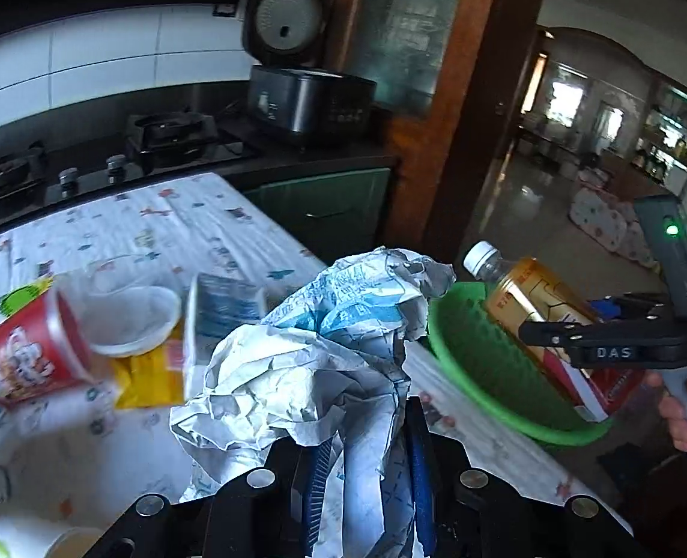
Q1. How far apart are the crumpled paper @ (316, 371) and the carton @ (221, 310) in real space, point to point?
A1. Approximately 20.5cm.

Q2. Looking at this photo, what's the depth of the crumpled paper @ (316, 371)?
A2. Approximately 9.8cm.

Q3. How far away does the carton @ (221, 310) sit from the point where this was shot?
A3. Approximately 28.2cm.

Q4. farther from camera: the worktop @ (136, 238) or the spot at (664, 271)?
A4. The worktop @ (136, 238).

Q5. What's the camera depth reading for the spot at (402, 227)?
A5. Approximately 107.3cm.

